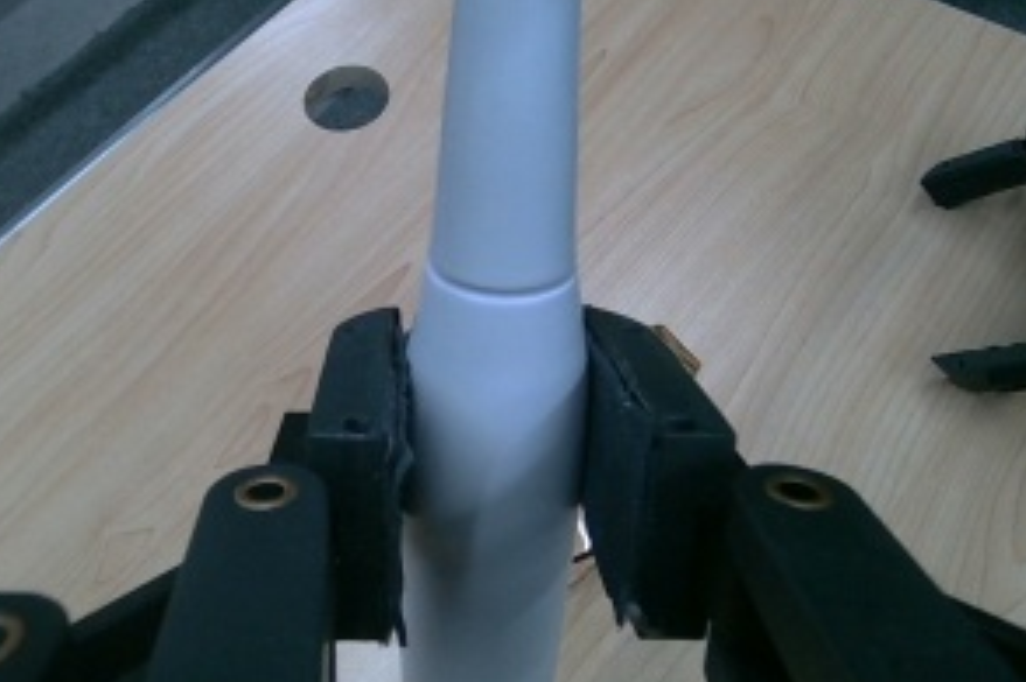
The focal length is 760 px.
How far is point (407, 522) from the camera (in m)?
0.102
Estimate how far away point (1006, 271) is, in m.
0.345
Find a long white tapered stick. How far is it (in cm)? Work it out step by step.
Pixel: (498, 330)
Edge pixels: (415, 326), (583, 330)
Span in the image = sqrt((583 - 415)**2 + (330 - 326)**2) = 168 px
Real span ~ 2.0 cm
Depth = focal length * real span / span in the image = 760 * 2.0 / 168 = 9.0 cm
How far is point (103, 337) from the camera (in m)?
0.380
